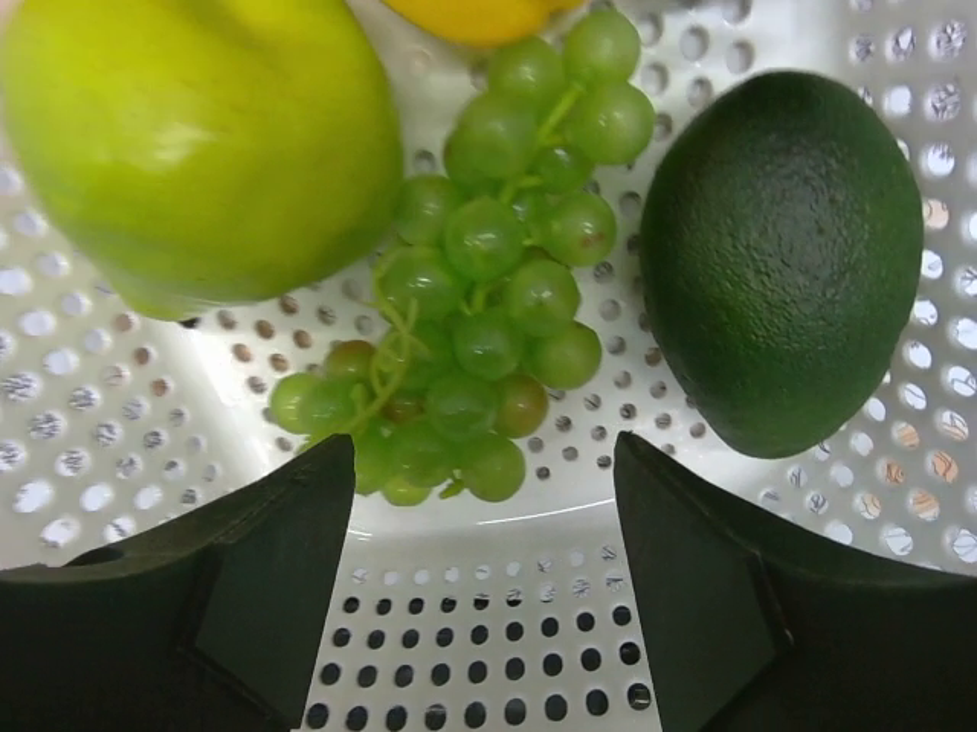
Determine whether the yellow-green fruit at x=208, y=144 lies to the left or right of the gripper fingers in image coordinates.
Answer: left
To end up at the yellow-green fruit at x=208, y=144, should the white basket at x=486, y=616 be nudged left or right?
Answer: left
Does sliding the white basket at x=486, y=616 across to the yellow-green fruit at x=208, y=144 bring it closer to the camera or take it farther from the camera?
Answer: closer
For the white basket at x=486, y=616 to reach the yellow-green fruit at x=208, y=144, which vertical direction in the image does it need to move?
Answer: up
